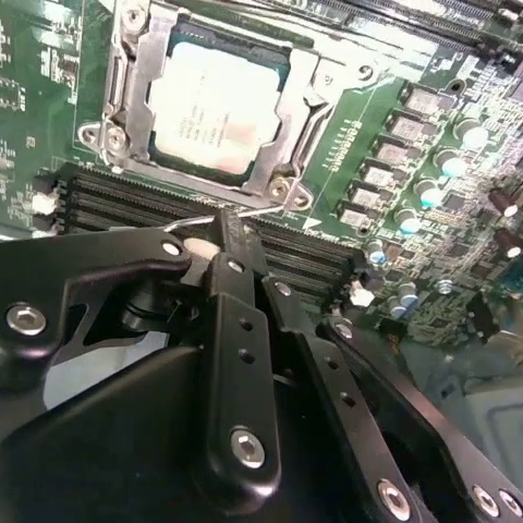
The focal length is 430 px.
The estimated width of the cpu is 1.9 in.
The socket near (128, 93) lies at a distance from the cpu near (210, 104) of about 1.3 in.
